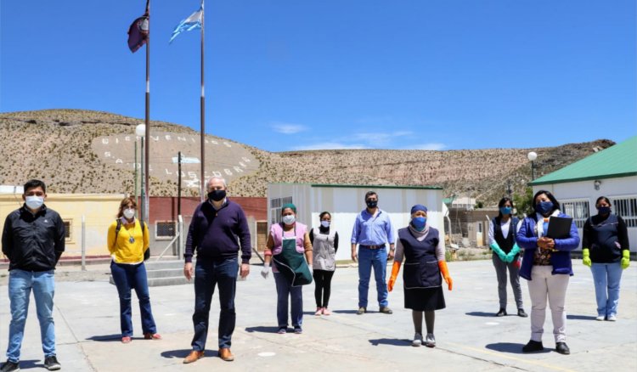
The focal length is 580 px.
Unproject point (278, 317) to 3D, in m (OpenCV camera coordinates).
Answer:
(-0.53, 1.74, 7.64)

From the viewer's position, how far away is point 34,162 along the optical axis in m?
77.8

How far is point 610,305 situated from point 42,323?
7401 millimetres

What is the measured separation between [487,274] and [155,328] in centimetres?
1098

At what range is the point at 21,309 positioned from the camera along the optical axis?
5.75 metres

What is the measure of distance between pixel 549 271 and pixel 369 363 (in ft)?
7.38

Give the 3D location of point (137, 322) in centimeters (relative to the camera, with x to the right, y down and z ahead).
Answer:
(-276, 207, 879)

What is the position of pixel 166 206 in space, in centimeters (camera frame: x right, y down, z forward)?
(-946, 130, 3606)

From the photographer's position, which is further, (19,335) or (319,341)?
(319,341)

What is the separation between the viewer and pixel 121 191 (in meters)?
65.2

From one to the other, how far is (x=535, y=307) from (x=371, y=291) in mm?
6150

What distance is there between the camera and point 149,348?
264 inches

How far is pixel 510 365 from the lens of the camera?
18.6 ft

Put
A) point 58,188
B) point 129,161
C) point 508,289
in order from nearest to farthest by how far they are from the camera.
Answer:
1. point 508,289
2. point 58,188
3. point 129,161

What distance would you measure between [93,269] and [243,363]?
61.2ft

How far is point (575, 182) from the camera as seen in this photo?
25984 millimetres

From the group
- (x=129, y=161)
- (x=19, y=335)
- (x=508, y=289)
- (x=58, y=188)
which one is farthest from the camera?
(x=129, y=161)

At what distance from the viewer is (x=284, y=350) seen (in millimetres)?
6527

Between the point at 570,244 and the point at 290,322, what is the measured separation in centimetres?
416

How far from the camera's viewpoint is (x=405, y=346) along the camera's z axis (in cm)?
668

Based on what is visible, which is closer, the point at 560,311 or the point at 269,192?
the point at 560,311

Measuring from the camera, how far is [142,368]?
18.8ft
